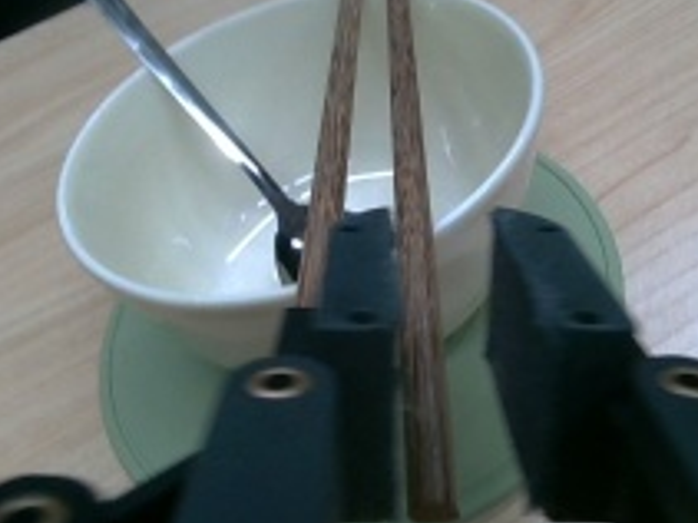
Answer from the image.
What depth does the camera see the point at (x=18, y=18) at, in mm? 1651 mm.
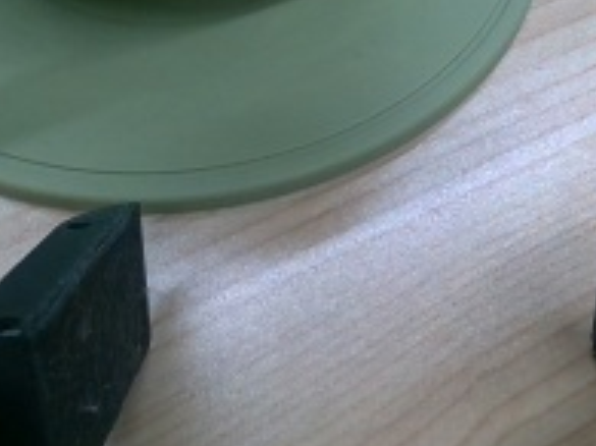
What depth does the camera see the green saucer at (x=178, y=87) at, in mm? 122 mm.
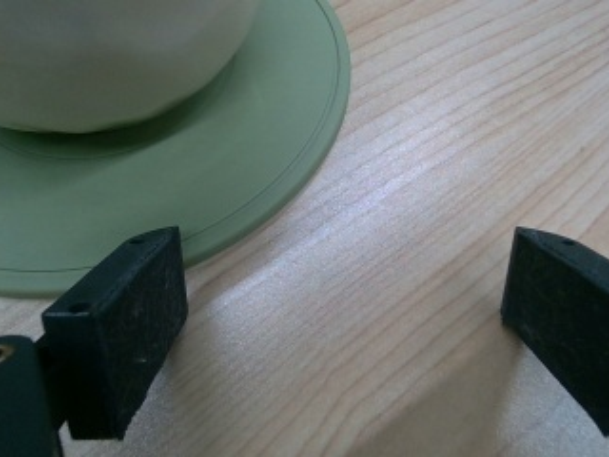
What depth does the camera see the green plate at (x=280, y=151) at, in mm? 119 mm.
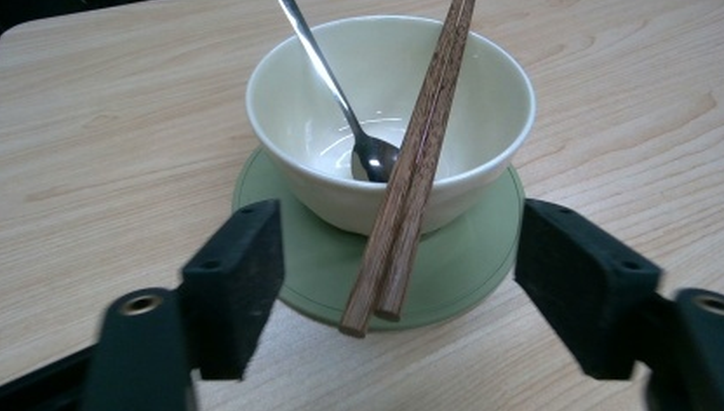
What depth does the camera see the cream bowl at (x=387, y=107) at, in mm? 221 mm.
